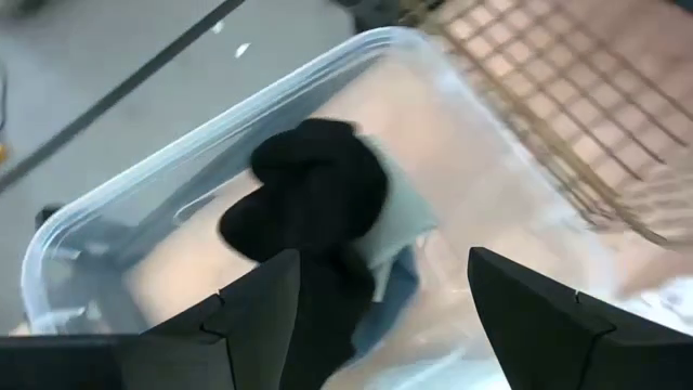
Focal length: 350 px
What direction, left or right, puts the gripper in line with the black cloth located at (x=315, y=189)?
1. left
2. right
1
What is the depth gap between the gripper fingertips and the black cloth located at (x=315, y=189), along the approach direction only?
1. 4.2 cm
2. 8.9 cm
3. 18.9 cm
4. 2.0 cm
2
